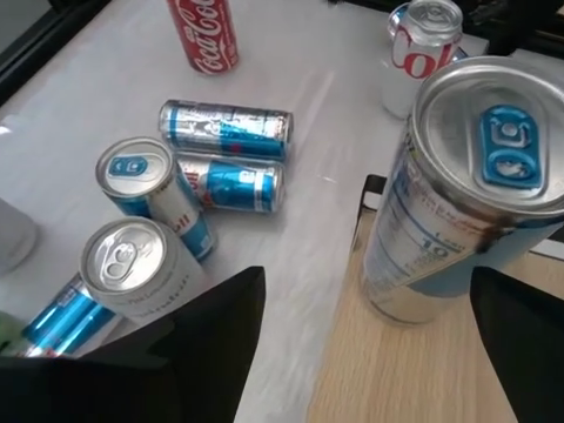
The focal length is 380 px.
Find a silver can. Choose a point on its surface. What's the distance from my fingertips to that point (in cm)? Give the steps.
Where the fingertips would meet: at (366, 281), depth ≈ 11.0 cm
Silver can: at (468, 201), depth ≈ 9.5 cm
Ahead = object depth − fingertip depth = 9.5 − 11.0 = -1.5 cm
Right of the fingertips ≈ 2.4 cm
Down from the fingertips ≈ -2.3 cm
Total distance = √(ahead² + right² + down²) = √((-1.5)² + 2.4² + (-2.3)²) = 3.6 cm
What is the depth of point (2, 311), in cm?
32.2
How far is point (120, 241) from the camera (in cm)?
24.7
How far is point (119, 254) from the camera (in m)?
0.243
